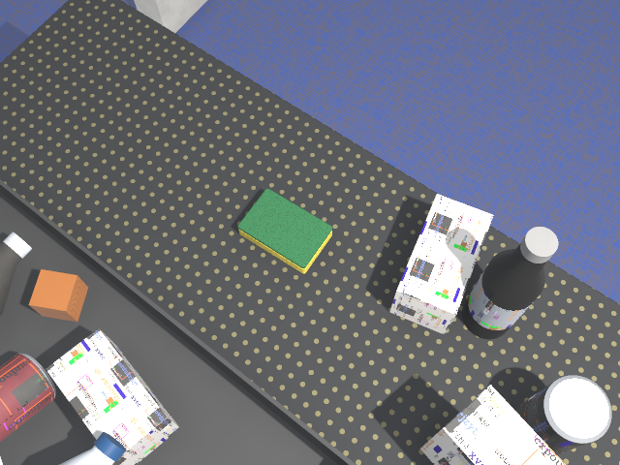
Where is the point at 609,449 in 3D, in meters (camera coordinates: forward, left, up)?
(0.797, -0.336, -0.243)

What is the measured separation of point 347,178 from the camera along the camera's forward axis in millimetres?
936

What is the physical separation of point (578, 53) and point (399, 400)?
5.554 ft

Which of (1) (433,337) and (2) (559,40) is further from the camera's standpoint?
(2) (559,40)

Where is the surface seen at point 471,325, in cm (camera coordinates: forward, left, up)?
(83.7, -19.0, -11.0)

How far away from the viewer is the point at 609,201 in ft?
6.446

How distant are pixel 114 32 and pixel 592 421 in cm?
81.2

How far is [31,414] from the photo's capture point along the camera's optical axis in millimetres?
773

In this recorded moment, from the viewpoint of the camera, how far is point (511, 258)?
0.695m

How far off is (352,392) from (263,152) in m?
0.340

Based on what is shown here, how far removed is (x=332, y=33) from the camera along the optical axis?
2206mm

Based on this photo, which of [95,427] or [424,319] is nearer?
[95,427]

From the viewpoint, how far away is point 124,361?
29.99 inches

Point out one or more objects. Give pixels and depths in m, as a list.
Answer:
- box (441, 263): 0.798 m

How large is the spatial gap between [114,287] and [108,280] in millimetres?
13

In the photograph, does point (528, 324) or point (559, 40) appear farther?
point (559, 40)

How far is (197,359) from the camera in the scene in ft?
2.753

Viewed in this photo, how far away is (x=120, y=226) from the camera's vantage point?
91.3 centimetres
